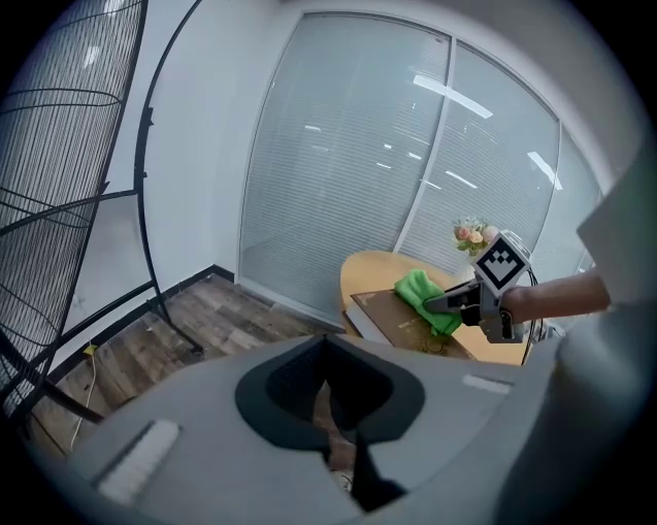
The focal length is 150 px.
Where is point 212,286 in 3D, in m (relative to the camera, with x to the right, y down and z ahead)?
(-0.981, 0.206, 1.140)

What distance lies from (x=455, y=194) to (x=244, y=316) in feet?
5.218

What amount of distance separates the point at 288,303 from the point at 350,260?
0.876 meters

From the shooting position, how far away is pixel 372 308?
24.7cm

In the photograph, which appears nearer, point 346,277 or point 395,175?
point 346,277

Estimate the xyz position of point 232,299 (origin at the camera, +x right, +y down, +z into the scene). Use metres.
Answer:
(-0.761, 0.298, 1.108)

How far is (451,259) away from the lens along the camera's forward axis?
86.0 centimetres

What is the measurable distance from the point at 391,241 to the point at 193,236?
1424 millimetres

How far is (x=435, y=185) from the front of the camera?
2.419 ft

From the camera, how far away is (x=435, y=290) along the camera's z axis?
0.870ft

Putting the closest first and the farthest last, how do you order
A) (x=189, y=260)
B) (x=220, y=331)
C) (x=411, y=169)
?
(x=411, y=169), (x=220, y=331), (x=189, y=260)

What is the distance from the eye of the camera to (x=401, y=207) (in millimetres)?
829

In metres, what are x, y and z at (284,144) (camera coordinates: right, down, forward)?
(-0.278, -0.743, 0.822)

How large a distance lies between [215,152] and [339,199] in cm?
97.8

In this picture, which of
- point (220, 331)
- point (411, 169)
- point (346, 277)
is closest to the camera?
point (346, 277)

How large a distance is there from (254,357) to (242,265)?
134.2cm

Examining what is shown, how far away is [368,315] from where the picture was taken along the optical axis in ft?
0.758

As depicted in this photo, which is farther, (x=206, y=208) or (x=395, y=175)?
(x=206, y=208)

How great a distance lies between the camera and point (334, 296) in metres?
1.132

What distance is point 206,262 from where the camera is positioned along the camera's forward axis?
1187 millimetres

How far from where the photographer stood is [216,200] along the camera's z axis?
1.036 meters

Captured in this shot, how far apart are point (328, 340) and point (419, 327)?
0.213 metres

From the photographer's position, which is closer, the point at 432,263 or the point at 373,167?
the point at 373,167
